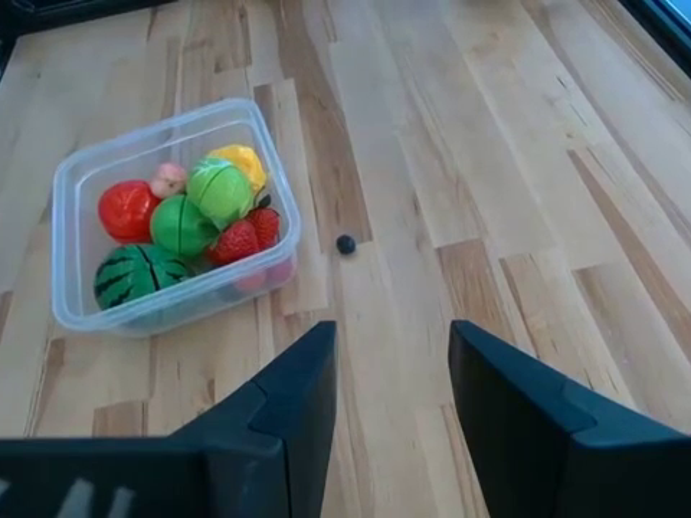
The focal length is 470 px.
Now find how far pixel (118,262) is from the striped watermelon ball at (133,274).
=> 0.015 m
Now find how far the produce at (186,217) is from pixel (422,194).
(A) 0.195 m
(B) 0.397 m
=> A
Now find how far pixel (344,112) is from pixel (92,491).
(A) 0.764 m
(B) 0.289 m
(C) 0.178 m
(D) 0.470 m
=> D
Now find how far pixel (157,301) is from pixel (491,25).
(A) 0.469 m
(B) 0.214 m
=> A
